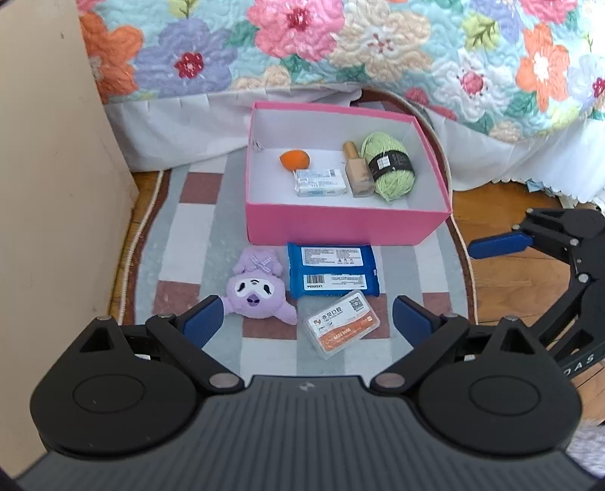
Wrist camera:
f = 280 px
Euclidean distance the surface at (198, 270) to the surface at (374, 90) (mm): 432
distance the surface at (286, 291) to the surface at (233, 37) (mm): 401
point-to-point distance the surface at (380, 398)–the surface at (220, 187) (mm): 449
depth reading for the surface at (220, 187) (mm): 458
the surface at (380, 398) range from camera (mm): 54
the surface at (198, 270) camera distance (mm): 381
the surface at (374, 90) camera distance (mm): 465
